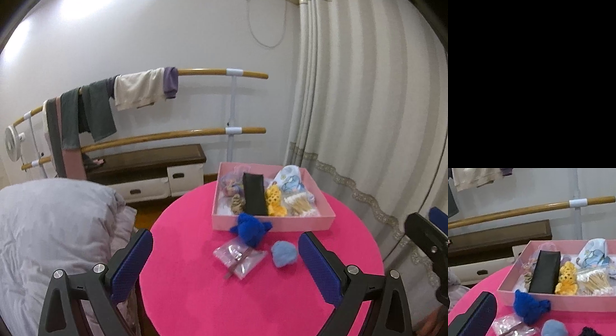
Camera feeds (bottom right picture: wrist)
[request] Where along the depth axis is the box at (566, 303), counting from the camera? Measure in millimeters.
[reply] ~386 mm
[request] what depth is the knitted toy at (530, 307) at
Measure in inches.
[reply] ~15 in
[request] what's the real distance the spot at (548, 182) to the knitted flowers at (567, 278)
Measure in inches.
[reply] ~51 in
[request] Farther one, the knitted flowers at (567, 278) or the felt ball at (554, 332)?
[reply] the knitted flowers
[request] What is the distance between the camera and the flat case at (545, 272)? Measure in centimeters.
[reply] ~46 cm
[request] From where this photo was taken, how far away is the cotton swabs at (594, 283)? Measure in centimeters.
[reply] ~40 cm
